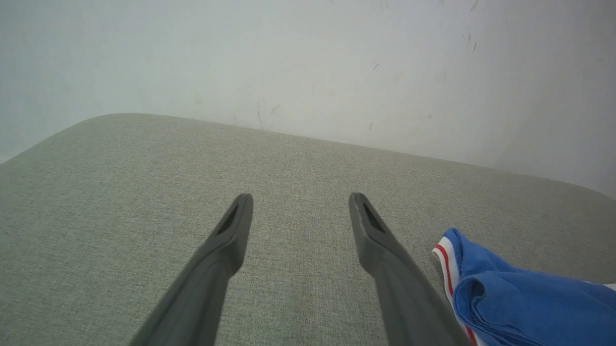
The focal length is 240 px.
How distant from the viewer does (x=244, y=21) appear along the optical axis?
462mm

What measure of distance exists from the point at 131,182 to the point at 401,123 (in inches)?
20.46

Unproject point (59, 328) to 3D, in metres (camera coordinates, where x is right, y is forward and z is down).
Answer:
(-0.166, 0.159, 0.105)

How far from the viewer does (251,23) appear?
0.46m

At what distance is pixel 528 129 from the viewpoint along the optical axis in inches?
21.74

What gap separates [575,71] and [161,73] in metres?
0.88

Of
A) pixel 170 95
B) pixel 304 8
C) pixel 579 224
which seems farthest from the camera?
pixel 170 95

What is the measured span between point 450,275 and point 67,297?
0.30m

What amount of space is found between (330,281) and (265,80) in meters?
0.45

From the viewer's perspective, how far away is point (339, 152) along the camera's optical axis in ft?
1.33

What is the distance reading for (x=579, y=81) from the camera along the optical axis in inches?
18.91

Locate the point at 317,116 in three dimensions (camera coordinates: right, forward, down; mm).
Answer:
(22, 569, -132)

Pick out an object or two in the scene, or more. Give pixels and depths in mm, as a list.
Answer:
- garment (530, 310): 195 mm

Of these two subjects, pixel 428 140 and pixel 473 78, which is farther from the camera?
pixel 428 140

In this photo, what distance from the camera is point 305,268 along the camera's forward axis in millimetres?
211

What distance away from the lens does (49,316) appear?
0.16m

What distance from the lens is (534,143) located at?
57.0cm

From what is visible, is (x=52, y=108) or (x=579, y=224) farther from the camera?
(x=52, y=108)
